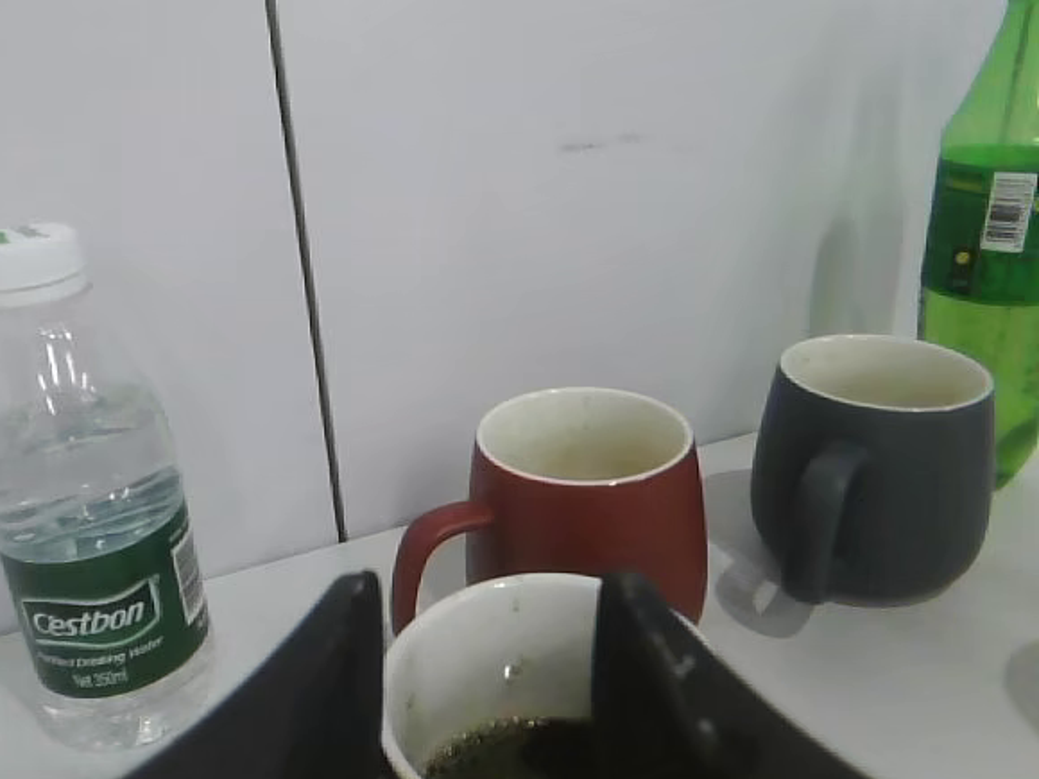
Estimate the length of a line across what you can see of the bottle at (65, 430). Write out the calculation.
Actual size ≈ 17.5 cm
Edges: (15, 228), (143, 743)
Size in pixels = sqrt((143 - 15)^2 + (743 - 228)^2) = 531 px
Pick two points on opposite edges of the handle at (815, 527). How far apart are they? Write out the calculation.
Actual size ≈ 6.0 cm
Edges: (796, 599), (840, 442)
Size in pixels = sqrt((840 - 796)^2 + (599 - 442)^2) = 163 px
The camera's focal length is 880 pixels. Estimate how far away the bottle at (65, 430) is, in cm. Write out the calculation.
Distance = focal length * actual size / size in pixels = 880 * 17.5 / 531 = 29.0 cm
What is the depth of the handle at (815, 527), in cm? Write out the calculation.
Distance = focal length * actual size / size in pixels = 880 * 6.0 / 163 = 32.4 cm
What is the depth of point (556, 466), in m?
0.354
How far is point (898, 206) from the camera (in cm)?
48.8
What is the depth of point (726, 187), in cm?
43.7
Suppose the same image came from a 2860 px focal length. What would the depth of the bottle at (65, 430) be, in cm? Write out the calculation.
Distance = focal length * actual size / size in pixels = 2860 * 17.5 / 531 = 94.3 cm
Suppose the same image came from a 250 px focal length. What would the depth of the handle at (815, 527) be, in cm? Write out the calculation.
Distance = focal length * actual size / size in pixels = 250 * 6.0 / 163 = 9.2 cm
